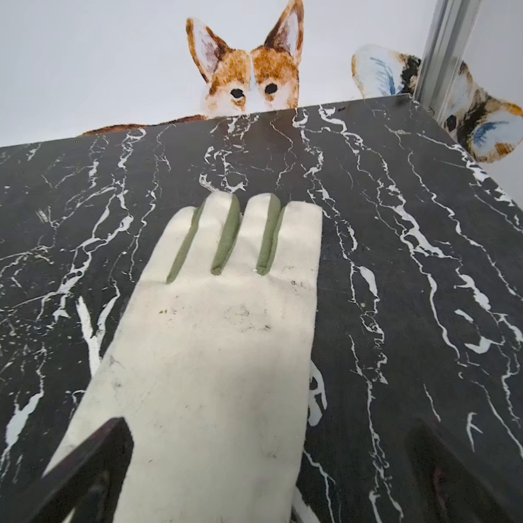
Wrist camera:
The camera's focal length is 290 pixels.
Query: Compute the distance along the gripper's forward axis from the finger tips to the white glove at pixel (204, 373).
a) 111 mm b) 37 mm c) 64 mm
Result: c
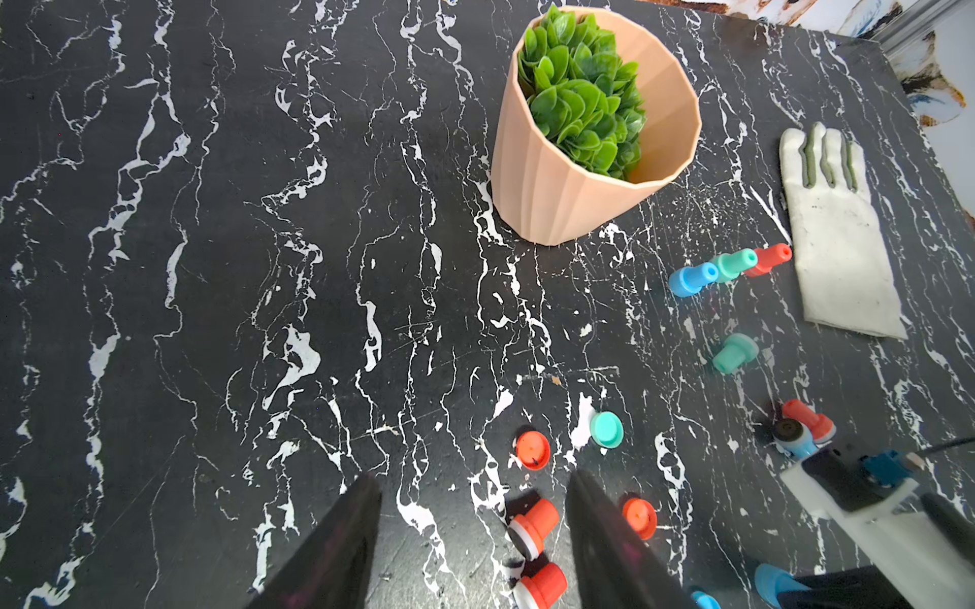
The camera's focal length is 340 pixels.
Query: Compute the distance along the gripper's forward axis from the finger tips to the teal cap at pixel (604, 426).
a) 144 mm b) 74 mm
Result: a
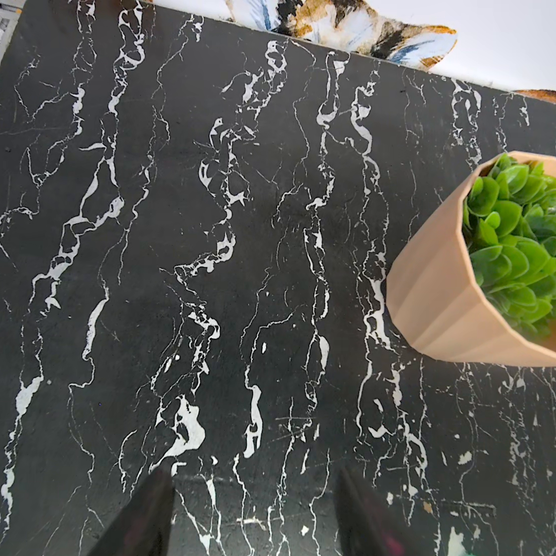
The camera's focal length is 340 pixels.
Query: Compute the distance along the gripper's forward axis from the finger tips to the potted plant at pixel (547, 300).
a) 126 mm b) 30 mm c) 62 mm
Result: a
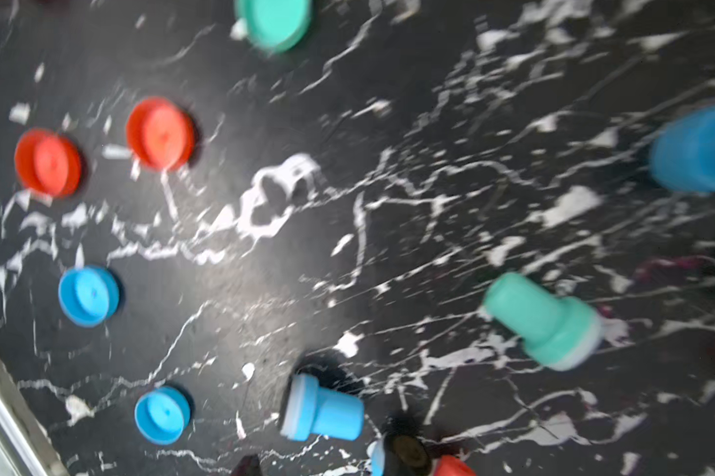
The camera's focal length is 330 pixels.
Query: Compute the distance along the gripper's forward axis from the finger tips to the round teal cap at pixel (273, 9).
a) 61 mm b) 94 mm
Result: b
